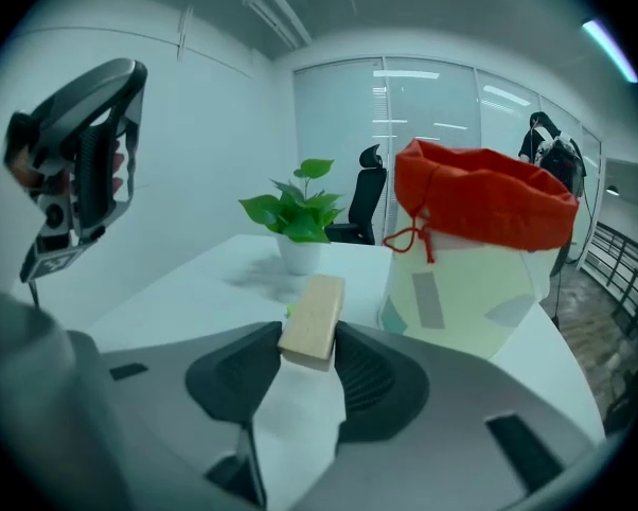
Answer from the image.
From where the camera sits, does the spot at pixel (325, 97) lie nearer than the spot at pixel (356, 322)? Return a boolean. False
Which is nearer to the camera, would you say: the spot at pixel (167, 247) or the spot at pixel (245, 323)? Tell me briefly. Should be the spot at pixel (245, 323).
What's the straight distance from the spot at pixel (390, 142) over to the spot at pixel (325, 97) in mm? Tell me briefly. Best guess: 923 mm.
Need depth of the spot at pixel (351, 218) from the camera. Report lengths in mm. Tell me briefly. It's roughly 1457 mm from the lens.
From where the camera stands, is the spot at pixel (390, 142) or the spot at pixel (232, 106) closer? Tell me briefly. It's the spot at pixel (232, 106).
